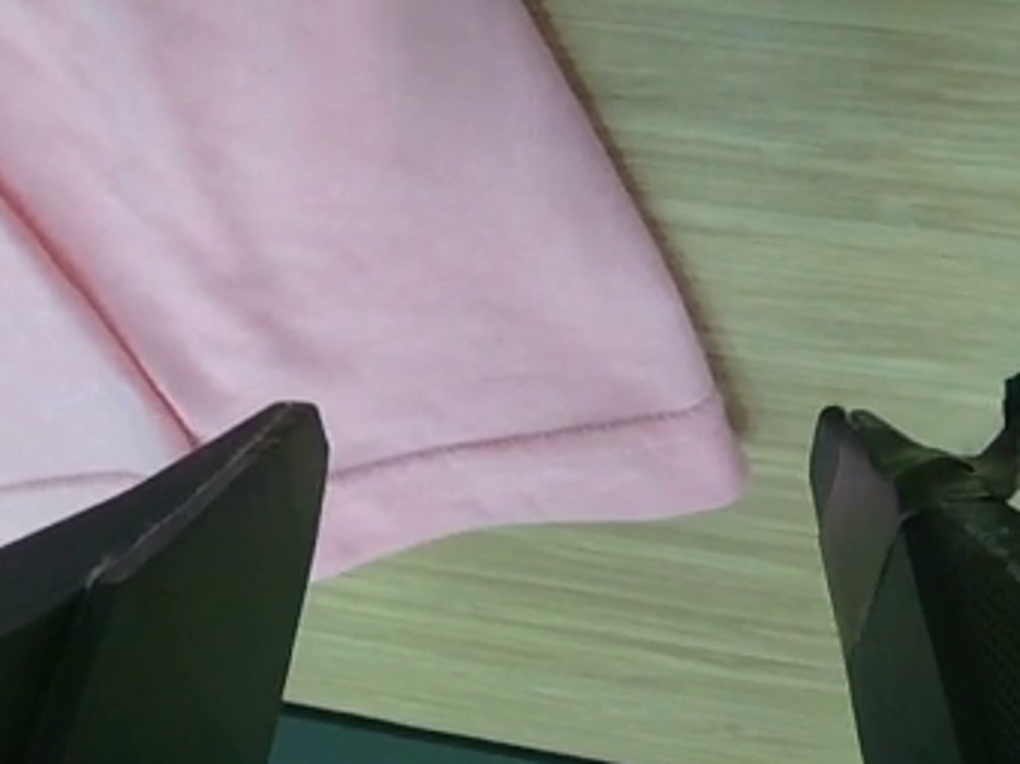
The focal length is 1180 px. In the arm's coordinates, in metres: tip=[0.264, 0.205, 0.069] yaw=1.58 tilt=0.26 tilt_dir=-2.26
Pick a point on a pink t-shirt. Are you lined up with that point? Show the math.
Pink t-shirt: pixel (94, 97)
Going straight down, the gripper lands at: (640, 171)
Offset right in the image ≈ -0.096 m
Offset up in the image ≈ 0.003 m
Image right, in the arm's axes = (cos(yaw), sin(yaw)) = (cos(1.58), sin(1.58)) = (-0.009, 1.000)
Image up, in the arm's axes = (-sin(yaw), cos(yaw)) = (-1.000, -0.009)
Move = offset right × image right + offset up × image up = -0.096 × (-0.009, 1.000) + 0.003 × (-1.000, -0.009) = (-0.002, -0.096) m
New position = tip + move = (0.264, 0.205) + (-0.002, -0.096) = (0.262, 0.109) m
Length of the move = √((-0.002)² + (-0.096)²) = 0.096 m
Lined up (within 0.02 m)? 0.096 ≥ 0.02, so no
